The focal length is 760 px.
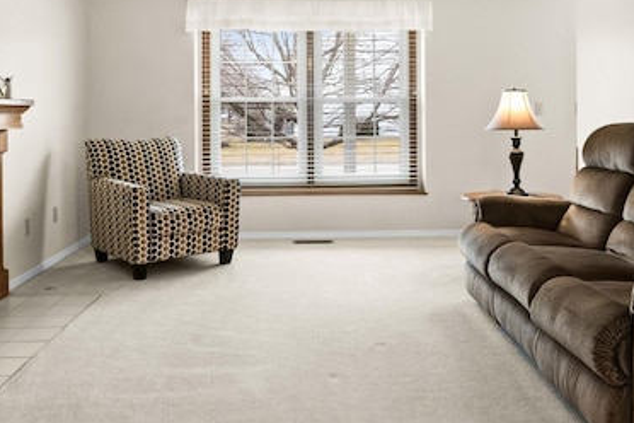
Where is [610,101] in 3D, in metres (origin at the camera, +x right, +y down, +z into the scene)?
(1.92, -0.72, 4.89)

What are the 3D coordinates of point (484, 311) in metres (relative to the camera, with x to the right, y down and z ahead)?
(0.90, 0.53, 4.12)

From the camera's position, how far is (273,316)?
4.14 meters

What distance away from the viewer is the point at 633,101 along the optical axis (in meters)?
4.59

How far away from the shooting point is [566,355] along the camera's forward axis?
273cm

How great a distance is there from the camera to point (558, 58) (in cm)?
671

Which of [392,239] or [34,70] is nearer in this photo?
[34,70]

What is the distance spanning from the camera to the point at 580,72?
5346mm

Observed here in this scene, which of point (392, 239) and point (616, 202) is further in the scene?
point (392, 239)

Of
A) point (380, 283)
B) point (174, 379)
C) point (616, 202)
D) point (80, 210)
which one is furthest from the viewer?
point (80, 210)

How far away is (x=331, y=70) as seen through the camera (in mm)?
6847

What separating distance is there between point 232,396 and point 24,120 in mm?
3035

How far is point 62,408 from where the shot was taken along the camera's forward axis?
2.86 meters

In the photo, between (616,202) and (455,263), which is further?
(455,263)

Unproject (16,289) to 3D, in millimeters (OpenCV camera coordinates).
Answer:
(-1909, 487, 4937)

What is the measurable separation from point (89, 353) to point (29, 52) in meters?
2.59

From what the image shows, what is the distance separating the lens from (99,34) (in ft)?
21.6

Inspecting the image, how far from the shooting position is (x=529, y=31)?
21.9ft

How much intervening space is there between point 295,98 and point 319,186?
83cm

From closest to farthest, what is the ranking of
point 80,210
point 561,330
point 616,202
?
1. point 561,330
2. point 616,202
3. point 80,210

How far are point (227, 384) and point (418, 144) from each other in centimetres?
423

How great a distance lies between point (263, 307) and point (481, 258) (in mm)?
1267

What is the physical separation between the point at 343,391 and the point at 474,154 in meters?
4.16
